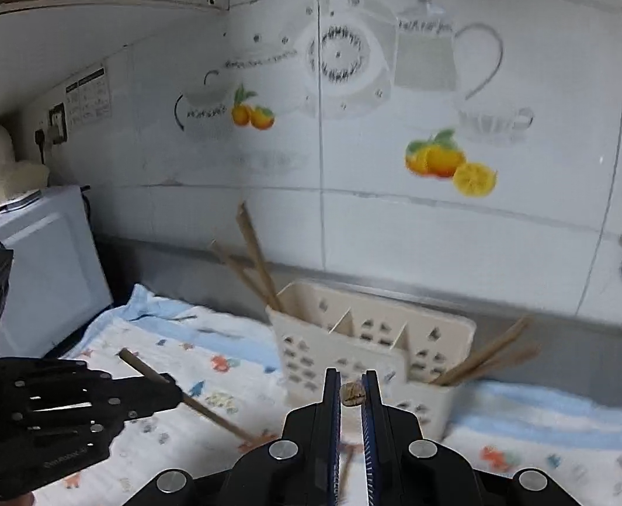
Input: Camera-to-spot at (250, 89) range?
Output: 16.5 inches.
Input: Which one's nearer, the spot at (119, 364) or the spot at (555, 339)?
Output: The spot at (555, 339).
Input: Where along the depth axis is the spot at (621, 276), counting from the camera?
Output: 11.7 inches.
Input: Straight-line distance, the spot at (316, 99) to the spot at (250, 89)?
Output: 3.7 inches.
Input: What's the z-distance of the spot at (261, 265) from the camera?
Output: 13.3 inches.
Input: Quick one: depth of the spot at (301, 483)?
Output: 2.6 inches.
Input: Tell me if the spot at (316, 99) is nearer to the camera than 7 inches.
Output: No.
